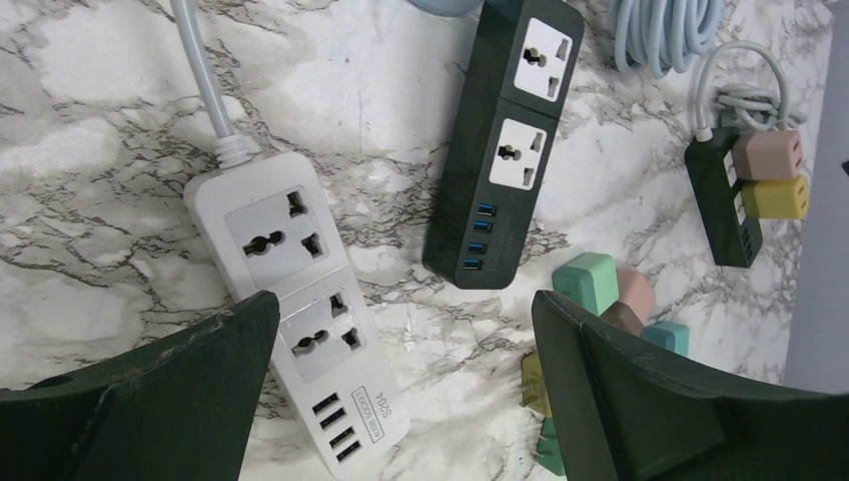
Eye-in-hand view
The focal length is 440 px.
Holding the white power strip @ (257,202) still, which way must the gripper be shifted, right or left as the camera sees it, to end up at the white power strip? Left.
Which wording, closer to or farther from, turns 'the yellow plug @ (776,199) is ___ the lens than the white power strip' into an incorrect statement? Closer to.
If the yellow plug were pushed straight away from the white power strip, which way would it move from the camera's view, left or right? Right.
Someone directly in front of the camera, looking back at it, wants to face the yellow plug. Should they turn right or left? Left.
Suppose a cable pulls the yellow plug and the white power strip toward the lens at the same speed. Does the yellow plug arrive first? No.
